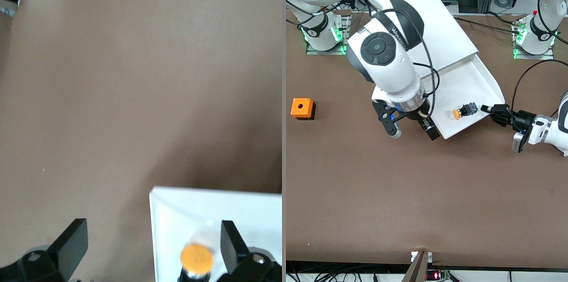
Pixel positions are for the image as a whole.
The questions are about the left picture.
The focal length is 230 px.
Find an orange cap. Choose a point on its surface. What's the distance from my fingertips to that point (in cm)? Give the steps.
Where the fingertips would meet: pixel (156, 226), depth ~ 16.4 cm
Orange cap: pixel (195, 259), depth ~ 26.1 cm
Forward = object depth - fingertip depth = 26.1 - 16.4 = 9.7 cm
Right of the fingertips ~ 3.9 cm
Down from the fingertips ~ 7.4 cm
Straight-line distance = sqrt(forward**2 + right**2 + down**2) = sqrt(9.7**2 + 3.9**2 + 7.4**2) = 12.8 cm
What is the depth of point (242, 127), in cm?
43.5
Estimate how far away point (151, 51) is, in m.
0.417
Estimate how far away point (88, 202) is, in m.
0.556
